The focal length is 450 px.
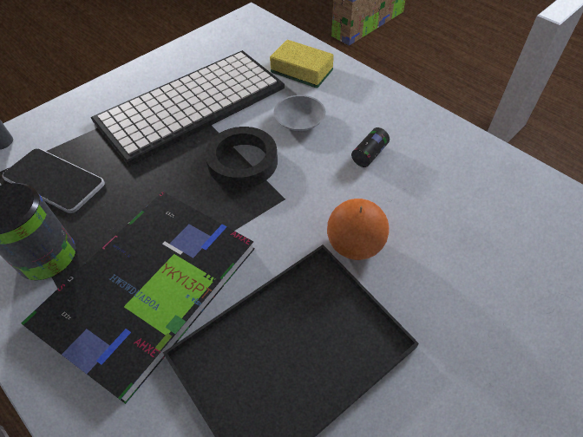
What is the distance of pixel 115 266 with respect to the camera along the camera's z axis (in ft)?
1.898

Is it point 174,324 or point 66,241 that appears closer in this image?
point 174,324

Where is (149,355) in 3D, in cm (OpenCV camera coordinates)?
(-15.7, 15.2, 50.9)

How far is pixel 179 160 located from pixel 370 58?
1726 millimetres

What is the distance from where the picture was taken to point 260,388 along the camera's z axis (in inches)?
19.57

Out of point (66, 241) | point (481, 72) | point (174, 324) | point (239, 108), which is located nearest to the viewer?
point (174, 324)

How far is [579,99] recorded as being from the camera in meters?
1.974

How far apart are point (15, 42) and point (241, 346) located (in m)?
2.456

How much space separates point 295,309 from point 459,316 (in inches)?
7.91

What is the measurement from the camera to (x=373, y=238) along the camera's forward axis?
21.37 inches

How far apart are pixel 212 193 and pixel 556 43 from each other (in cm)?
138.5

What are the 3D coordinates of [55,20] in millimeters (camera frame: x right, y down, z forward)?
(-1241, -1043, 2439)

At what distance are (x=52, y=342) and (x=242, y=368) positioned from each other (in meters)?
0.216

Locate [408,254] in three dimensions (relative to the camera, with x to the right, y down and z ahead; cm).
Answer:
(15.6, 4.8, 59.7)

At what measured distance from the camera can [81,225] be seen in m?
0.641

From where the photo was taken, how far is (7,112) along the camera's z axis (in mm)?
2004

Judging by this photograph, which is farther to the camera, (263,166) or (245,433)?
(263,166)

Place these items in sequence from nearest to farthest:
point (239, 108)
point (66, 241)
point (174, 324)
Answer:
point (174, 324) < point (66, 241) < point (239, 108)

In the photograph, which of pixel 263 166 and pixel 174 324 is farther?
pixel 263 166

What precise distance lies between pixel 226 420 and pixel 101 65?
2126 mm

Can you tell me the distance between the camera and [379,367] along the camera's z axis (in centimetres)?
50.6

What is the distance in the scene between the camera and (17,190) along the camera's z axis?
21.10 inches

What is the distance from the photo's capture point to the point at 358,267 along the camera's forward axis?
1.927ft
